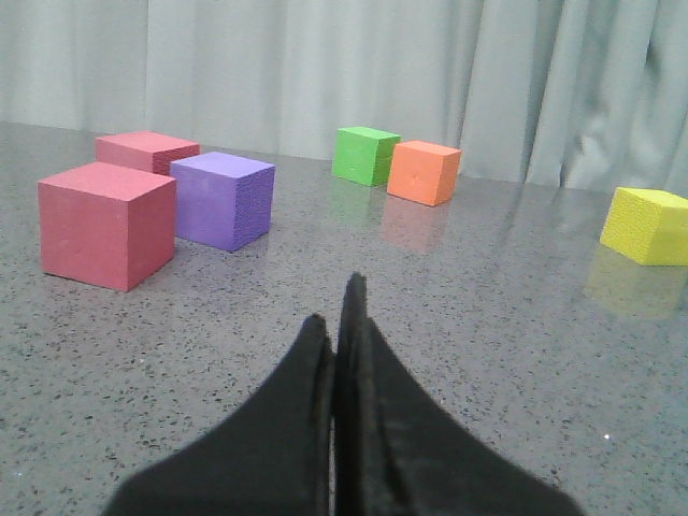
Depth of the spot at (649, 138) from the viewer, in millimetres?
782 millimetres.
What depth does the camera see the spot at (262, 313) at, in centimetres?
33.1 centimetres.
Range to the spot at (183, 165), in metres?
0.404 metres.
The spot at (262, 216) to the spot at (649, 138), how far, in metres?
0.631 metres.
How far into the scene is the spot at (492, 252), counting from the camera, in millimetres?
488 millimetres.
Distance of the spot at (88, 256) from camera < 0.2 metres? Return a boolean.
False
